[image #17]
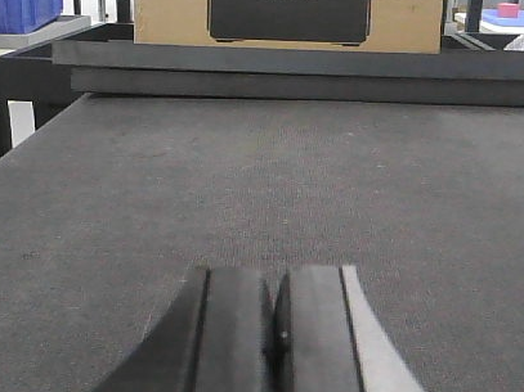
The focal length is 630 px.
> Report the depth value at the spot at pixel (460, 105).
93.9 cm
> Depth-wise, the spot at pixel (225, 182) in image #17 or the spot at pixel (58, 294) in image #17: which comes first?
The spot at pixel (58, 294) in image #17
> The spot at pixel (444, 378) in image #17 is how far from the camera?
37.5 cm
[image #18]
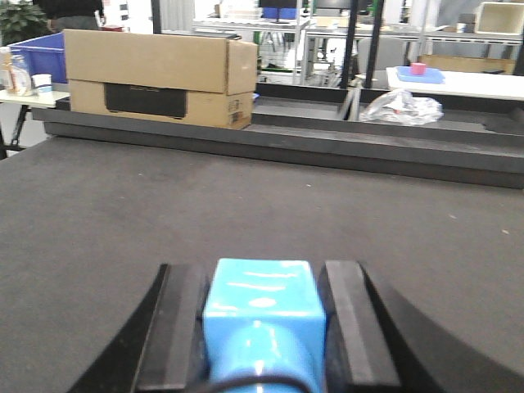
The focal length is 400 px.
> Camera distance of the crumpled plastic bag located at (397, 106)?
168.4 cm
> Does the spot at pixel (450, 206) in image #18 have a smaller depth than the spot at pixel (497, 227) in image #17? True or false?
False
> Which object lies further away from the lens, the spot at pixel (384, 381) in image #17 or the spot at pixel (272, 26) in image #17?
The spot at pixel (272, 26) in image #17
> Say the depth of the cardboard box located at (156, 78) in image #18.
105.9 cm
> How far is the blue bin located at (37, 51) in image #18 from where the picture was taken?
172.8 cm
